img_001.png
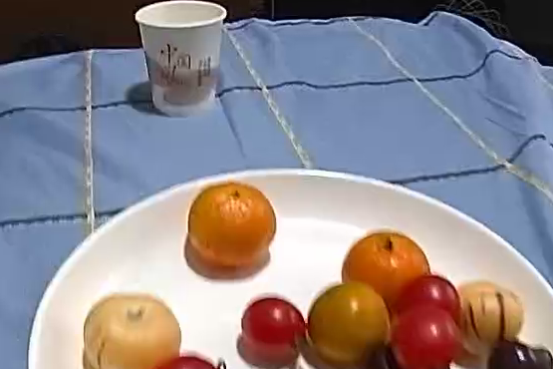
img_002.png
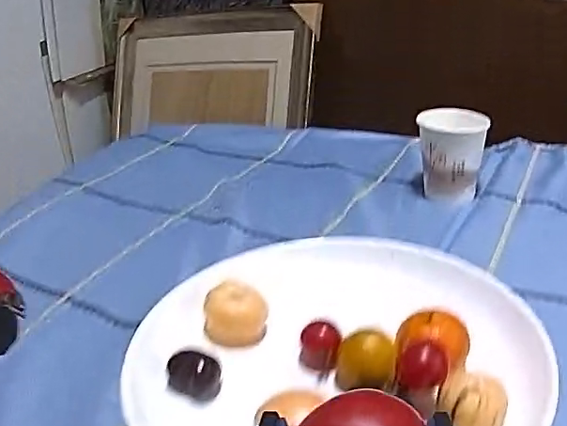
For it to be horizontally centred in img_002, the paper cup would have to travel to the left.
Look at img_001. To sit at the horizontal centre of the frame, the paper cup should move right.
